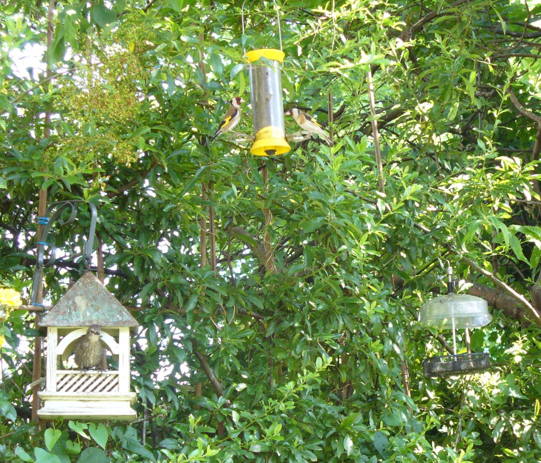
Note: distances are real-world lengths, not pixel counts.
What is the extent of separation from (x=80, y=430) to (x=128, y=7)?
1.41 meters

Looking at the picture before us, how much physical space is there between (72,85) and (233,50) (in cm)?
54

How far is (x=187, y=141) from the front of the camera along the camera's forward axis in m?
5.47

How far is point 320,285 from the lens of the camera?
17.7 feet

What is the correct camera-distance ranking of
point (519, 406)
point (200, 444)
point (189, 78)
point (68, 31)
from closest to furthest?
point (68, 31)
point (200, 444)
point (189, 78)
point (519, 406)

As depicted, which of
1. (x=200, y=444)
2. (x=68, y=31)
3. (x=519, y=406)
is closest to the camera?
(x=68, y=31)

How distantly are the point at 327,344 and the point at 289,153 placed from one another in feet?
3.02

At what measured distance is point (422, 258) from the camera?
6074 mm

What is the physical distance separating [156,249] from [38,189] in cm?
51

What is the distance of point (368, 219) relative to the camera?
17.2 feet

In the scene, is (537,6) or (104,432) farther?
(537,6)

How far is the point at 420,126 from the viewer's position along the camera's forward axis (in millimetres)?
6652

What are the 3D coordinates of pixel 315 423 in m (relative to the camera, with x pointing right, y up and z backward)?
(0.17, -0.71, -5.29)

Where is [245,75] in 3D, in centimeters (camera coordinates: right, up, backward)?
(-10, 60, -554)

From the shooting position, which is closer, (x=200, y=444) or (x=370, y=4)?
(x=200, y=444)

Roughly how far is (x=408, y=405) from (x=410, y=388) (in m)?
1.30

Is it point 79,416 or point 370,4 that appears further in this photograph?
point 370,4

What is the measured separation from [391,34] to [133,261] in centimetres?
280

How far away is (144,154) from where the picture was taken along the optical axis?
17.7 ft

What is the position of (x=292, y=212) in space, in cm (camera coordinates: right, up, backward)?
(9, 7, -572)

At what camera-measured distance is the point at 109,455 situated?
195 inches

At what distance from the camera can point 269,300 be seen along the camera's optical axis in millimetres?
5617

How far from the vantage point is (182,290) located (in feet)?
17.3
